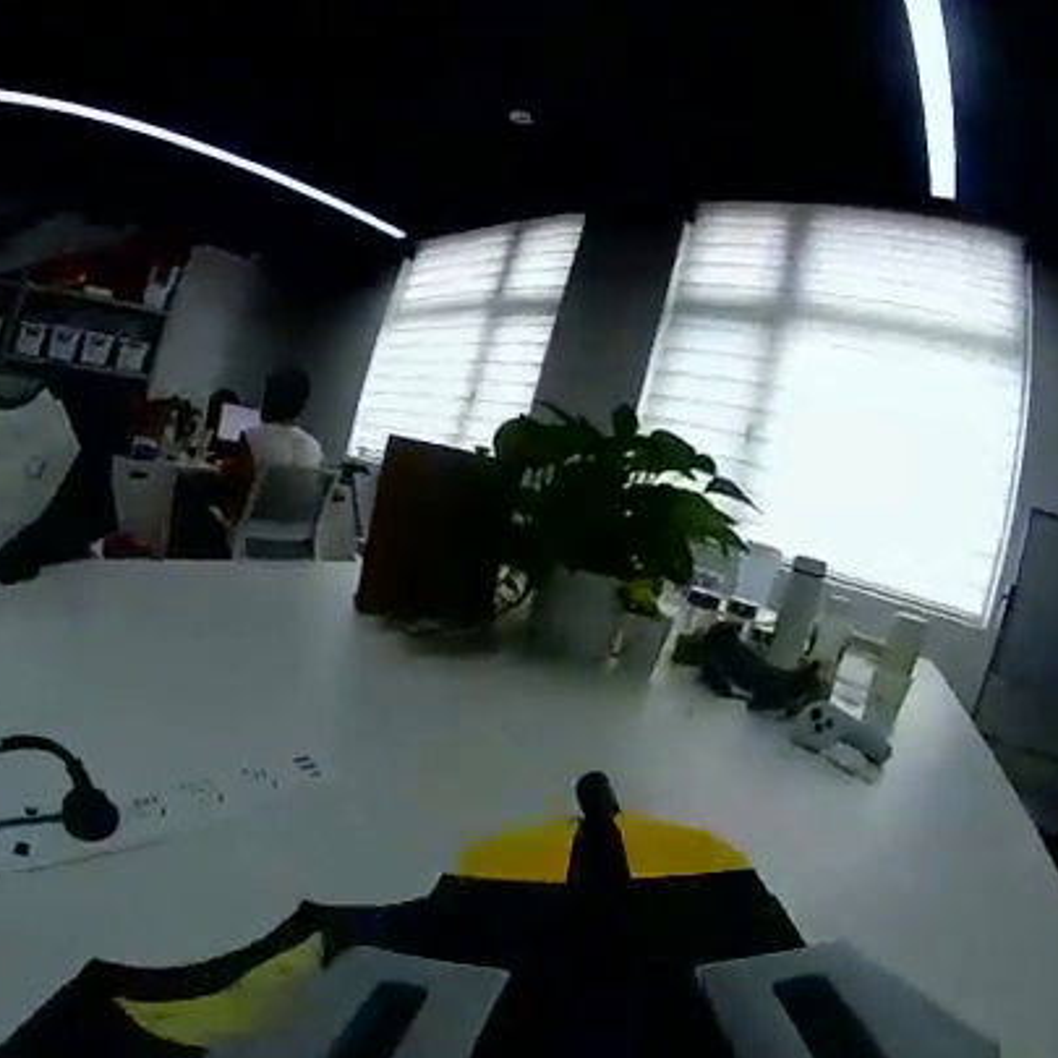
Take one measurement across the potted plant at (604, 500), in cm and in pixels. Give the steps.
Physical size ~ 31.3 cm
Endpoints: (508, 575), (684, 439)
Apparent size = sqrt((684 - 508)**2 + (575 - 439)**2) = 222 px
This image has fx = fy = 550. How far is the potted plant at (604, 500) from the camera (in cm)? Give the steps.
Distance = focal length * physical size / apparent size = 550 * 31.3 / 222 = 77.5 cm
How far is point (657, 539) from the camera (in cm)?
74.6
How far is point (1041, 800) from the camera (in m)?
1.378
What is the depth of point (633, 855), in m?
0.081
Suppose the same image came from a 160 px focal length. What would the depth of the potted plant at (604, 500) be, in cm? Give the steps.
Distance = focal length * physical size / apparent size = 160 * 31.3 / 222 = 22.6 cm
